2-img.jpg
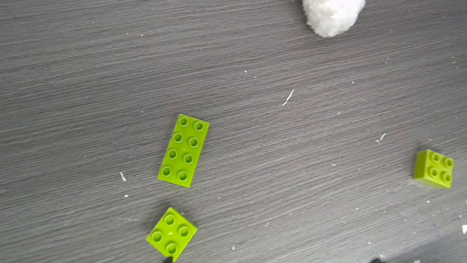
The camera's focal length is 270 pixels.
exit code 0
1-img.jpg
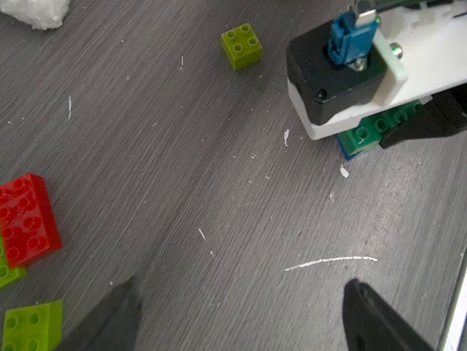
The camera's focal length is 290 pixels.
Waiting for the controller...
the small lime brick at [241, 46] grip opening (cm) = 4
